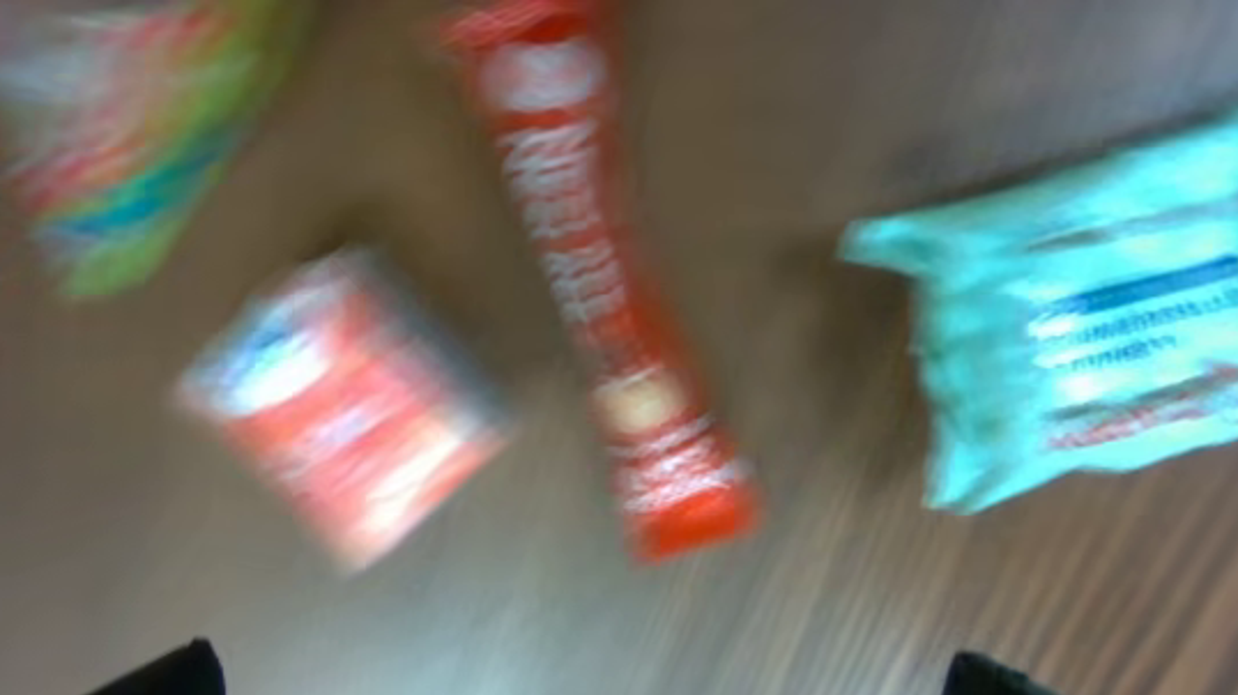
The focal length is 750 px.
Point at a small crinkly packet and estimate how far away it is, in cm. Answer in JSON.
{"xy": [1121, 279], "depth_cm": 18.8}
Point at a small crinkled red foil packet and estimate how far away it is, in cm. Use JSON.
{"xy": [528, 44], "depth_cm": 17.8}
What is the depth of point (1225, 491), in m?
0.20
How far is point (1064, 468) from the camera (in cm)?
20.2
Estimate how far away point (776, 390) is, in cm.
21.6
